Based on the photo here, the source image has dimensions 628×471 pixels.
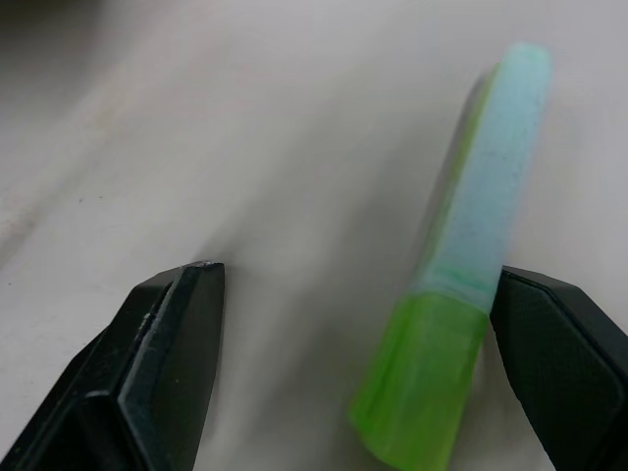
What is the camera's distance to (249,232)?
10.3 cm

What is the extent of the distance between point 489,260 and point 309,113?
0.216 ft

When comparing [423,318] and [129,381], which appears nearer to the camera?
[129,381]

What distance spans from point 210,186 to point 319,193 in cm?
3.0

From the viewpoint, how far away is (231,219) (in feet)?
0.342

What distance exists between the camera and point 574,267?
0.101 m

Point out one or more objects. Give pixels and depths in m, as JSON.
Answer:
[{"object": "highlighter", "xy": [460, 265], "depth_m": 0.082}]

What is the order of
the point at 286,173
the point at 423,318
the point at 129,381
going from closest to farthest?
the point at 129,381 < the point at 423,318 < the point at 286,173

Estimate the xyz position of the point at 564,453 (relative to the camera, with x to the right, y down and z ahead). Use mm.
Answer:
(44, 38, 66)

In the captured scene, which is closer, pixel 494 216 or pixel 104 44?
pixel 494 216

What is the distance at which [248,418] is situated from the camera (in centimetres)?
8.7

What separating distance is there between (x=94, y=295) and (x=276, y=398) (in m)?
0.052

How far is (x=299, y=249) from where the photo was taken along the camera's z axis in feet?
0.333

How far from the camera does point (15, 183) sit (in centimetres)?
10.6

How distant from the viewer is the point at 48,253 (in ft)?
0.328

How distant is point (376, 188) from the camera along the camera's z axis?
10.7cm

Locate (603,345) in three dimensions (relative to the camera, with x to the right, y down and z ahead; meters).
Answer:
(0.047, 0.018, 0.061)

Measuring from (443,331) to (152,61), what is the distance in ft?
0.380
